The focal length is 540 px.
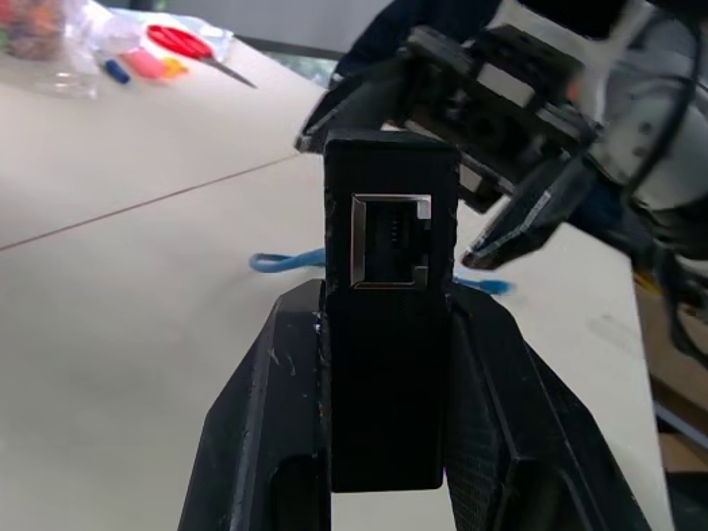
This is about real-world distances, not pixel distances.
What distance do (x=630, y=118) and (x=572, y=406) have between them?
231 millimetres

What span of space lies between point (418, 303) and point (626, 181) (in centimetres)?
23.4

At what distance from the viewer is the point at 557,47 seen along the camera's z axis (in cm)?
17.9

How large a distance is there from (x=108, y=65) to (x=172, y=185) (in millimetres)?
210

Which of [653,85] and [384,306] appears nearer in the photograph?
[384,306]

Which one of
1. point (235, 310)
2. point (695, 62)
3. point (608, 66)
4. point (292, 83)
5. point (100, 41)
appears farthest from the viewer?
point (292, 83)

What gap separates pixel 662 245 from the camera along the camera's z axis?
11.93 inches

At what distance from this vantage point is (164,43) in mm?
652

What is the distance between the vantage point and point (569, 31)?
0.591ft

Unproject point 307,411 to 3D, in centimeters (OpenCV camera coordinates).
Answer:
(-0.5, 1.7, 6.2)

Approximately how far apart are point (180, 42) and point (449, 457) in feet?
2.35

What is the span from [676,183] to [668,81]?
5.1 cm

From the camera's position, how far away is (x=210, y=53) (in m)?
0.70

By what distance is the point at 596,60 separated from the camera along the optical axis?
18.0 cm

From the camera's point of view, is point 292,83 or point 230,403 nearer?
point 230,403

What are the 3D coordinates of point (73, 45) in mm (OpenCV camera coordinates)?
(-257, -202, 469)

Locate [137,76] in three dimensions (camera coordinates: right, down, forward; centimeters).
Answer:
(-22.5, -19.7, 53.8)

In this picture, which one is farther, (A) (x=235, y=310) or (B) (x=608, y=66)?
(A) (x=235, y=310)

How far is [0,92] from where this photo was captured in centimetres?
39.4

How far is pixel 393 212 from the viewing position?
8.4cm

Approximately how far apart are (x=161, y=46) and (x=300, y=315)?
2.229ft

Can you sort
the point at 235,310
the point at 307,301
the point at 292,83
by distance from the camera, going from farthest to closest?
1. the point at 292,83
2. the point at 235,310
3. the point at 307,301

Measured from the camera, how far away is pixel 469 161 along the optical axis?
0.21 m
